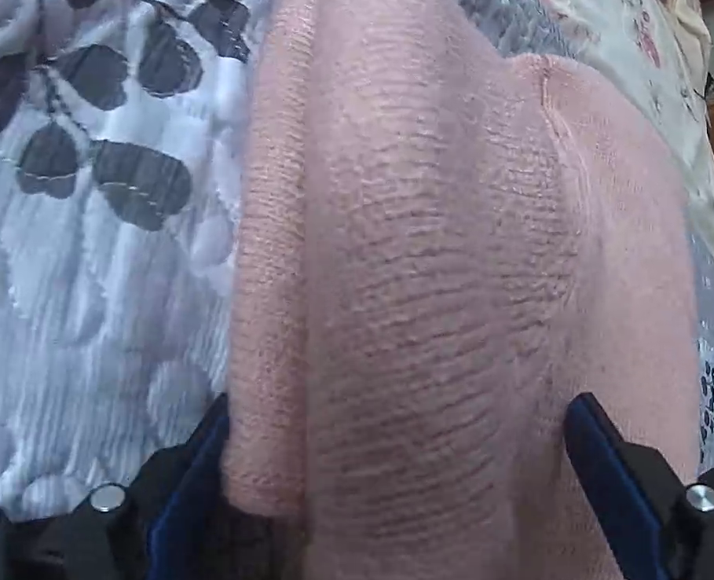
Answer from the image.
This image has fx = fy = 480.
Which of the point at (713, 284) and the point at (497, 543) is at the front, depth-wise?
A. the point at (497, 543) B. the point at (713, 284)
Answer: A.
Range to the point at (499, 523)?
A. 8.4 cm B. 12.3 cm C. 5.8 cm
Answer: A.
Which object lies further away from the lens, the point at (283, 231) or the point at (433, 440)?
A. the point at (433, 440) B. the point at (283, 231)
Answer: B.
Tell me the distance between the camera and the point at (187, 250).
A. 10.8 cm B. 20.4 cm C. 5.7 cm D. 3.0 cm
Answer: A.
